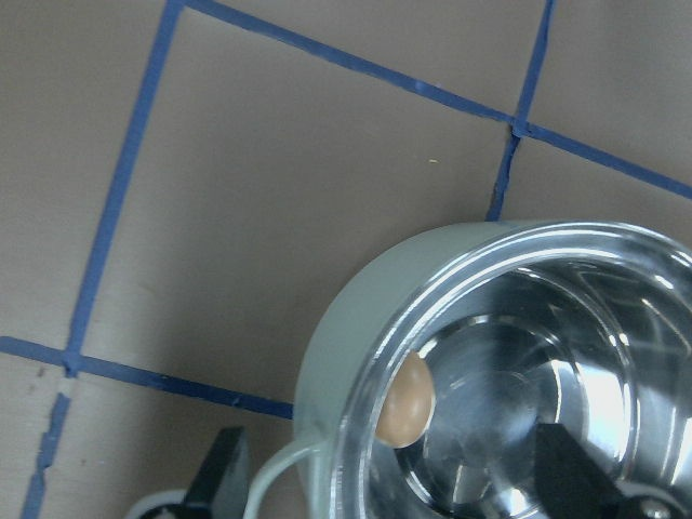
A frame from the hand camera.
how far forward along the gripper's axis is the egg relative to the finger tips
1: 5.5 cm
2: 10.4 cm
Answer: 2
